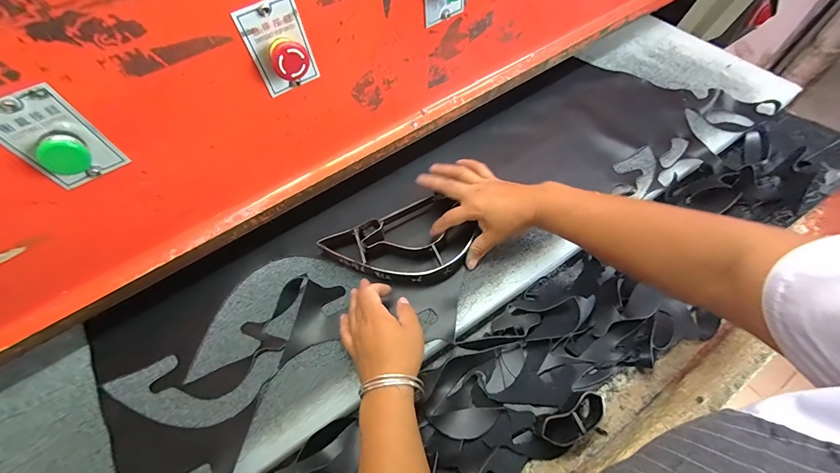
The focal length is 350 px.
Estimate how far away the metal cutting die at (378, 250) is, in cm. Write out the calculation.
Edge pixels: (316, 244), (480, 230)
Real size ≈ 22.6 cm
Apparent size = sqrt((480 - 316)^2 + (244 - 230)^2) = 165 px
Distance = focal length * real size / apparent size = 350 * 22.6 / 165 = 47.9 cm
